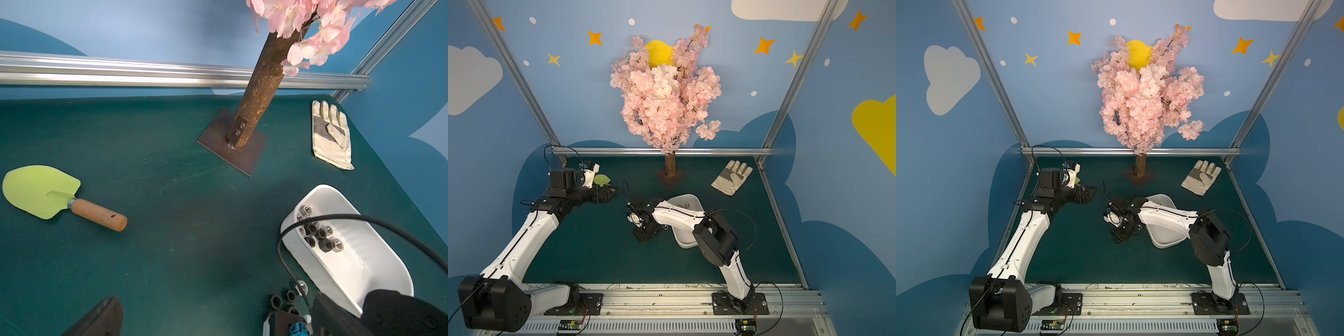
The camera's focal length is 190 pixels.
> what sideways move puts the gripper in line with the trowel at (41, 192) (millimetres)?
left: 258
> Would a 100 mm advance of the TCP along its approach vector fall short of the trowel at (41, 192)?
yes
